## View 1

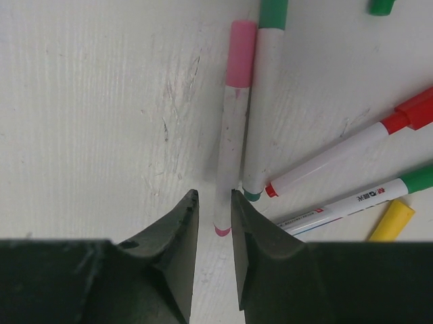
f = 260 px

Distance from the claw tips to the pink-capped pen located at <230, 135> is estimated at 35 mm.
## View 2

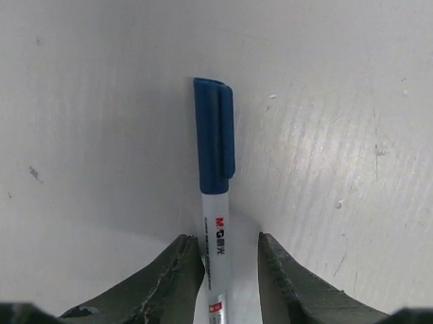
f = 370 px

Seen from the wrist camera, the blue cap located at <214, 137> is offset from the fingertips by 5 mm to the left.
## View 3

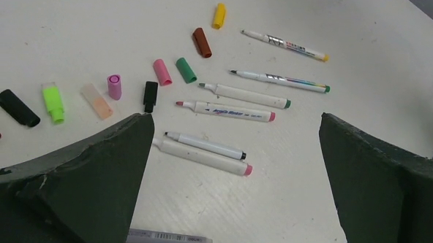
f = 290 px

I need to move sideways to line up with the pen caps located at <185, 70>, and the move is 57 mm to the left.
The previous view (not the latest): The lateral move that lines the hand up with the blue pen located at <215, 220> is 4 mm to the left.
